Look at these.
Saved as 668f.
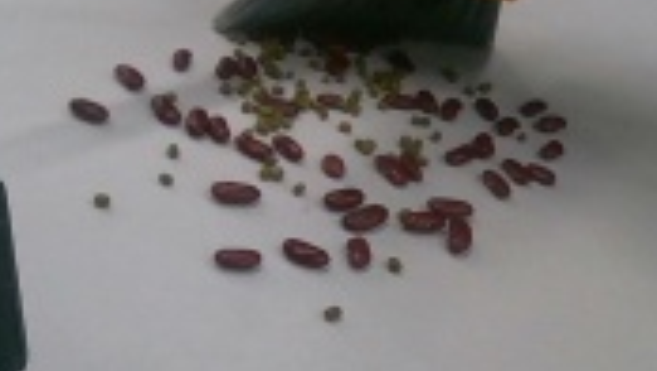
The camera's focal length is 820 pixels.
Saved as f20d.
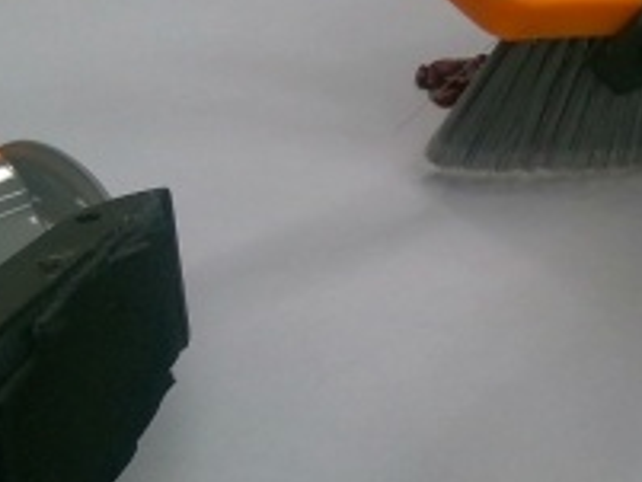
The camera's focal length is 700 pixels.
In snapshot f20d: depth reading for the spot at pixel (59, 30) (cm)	35.7
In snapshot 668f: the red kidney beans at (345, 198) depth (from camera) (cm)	29.1
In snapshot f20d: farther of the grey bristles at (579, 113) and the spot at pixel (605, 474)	grey bristles at (579, 113)
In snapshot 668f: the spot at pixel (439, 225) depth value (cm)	29.1
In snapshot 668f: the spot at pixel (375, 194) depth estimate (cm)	30.2
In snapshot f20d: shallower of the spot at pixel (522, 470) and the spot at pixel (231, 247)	spot at pixel (522, 470)
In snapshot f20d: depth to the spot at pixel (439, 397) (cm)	20.6
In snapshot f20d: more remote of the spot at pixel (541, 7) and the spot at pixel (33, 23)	spot at pixel (33, 23)
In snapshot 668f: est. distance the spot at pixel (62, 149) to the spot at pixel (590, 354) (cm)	18.9
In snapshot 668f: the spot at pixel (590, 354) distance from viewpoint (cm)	25.5
